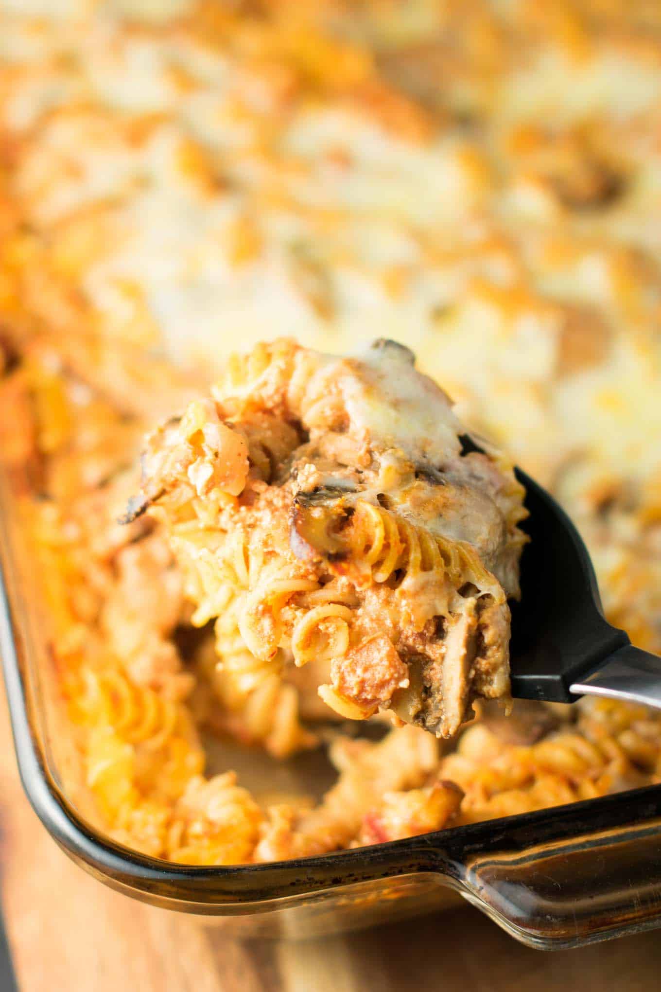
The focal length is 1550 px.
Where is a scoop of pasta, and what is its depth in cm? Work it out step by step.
Position in the image: (343, 530)
Opposite edges: (209, 396), (506, 697)
Size in the image = √((506 - 209)² + (697 - 396)²) = 423 px
Physical size ≈ 10.6 cm
Distance = focal length · physical size / size in the image = 1550 · 10.6 / 423 = 38.8 cm
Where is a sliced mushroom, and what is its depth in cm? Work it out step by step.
Position in the image: (319, 525)
Opposite edges: (313, 560), (325, 486)
Size in the image = √((325 - 313)² + (560 - 486)²) = 75 px
Physical size ≈ 1.8 cm
Distance = focal length · physical size / size in the image = 1550 · 1.8 / 75 = 37.2 cm
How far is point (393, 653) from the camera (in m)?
0.374
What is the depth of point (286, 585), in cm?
37.3
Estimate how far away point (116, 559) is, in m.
0.503
